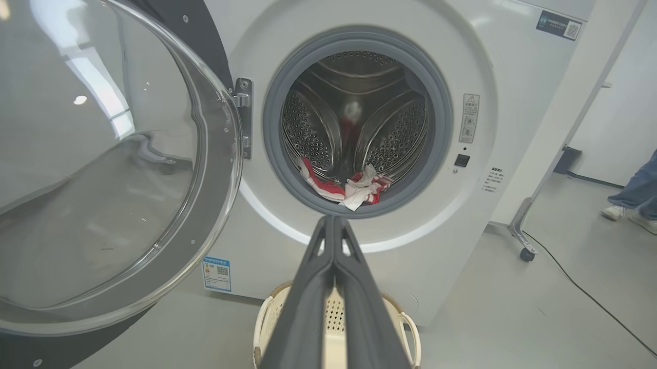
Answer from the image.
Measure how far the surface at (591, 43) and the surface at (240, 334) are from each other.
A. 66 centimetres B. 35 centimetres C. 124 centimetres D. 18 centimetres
C. 124 centimetres
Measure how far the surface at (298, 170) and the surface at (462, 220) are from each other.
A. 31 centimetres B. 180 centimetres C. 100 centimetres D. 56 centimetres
A. 31 centimetres
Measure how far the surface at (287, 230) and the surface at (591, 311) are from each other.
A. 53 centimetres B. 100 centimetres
B. 100 centimetres
